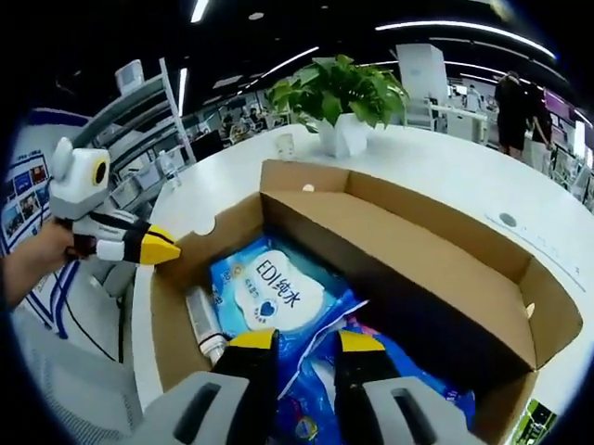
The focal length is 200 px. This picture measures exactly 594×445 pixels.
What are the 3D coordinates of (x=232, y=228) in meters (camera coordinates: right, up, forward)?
(-0.085, 0.011, 0.219)

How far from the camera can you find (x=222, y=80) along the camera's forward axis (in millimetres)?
3938

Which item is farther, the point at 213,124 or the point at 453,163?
the point at 213,124

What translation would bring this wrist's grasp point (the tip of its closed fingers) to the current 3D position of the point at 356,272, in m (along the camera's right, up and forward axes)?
(0.025, 0.032, 0.005)

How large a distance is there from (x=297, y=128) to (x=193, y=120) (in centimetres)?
564.1

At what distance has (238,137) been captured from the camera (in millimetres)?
4538

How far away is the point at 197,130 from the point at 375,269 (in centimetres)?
659.2

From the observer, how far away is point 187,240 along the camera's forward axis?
0.629ft

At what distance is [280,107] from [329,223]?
0.475 meters

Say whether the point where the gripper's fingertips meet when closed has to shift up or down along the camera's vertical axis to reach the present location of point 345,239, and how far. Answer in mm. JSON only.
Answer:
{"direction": "up", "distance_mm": 54}

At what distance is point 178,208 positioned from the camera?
543mm

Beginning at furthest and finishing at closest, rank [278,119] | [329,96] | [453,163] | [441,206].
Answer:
[278,119], [453,163], [329,96], [441,206]

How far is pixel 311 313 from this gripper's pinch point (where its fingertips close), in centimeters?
1.9

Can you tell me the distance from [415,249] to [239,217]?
0.609ft

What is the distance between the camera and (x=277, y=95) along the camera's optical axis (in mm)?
432

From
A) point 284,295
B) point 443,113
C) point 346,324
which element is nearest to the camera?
point 346,324

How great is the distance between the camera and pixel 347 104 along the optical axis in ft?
1.250

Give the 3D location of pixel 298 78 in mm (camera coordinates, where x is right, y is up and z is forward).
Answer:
(-17, 409, 378)

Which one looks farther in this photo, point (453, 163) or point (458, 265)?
point (453, 163)

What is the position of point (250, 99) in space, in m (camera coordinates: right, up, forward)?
(-1.774, 4.481, 5.006)

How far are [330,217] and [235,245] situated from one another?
0.414ft

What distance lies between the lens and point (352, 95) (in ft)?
1.215

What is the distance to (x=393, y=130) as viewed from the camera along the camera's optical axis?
0.745 meters

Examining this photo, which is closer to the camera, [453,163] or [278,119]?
[453,163]

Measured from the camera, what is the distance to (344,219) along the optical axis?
0.171m

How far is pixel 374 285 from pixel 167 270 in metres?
0.212

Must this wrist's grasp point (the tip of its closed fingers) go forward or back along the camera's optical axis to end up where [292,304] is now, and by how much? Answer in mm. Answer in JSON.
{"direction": "forward", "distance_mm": 31}
